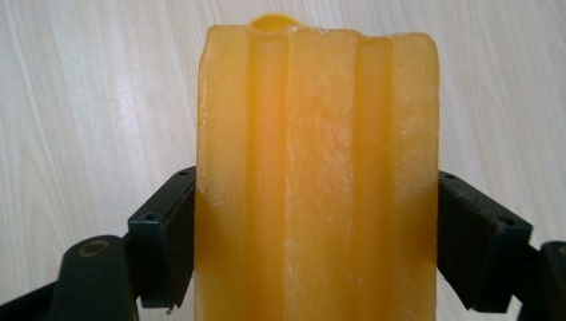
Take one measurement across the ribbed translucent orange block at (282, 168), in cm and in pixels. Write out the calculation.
Physical size ≈ 6.5 cm
Edges: (196, 168), (437, 168)
Size in the image = 437 - 196 = 241 px
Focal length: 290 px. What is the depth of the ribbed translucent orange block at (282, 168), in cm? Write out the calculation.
Distance from the camera = focal length · physical size / size in the image = 290 · 6.5 / 241 = 7.8 cm
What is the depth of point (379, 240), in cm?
7.7
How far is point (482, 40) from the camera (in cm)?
23.8
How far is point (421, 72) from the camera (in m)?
0.078
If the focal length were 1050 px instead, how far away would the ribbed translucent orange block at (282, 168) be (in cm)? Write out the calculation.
Distance from the camera = focal length · physical size / size in the image = 1050 · 6.5 / 241 = 28.3 cm
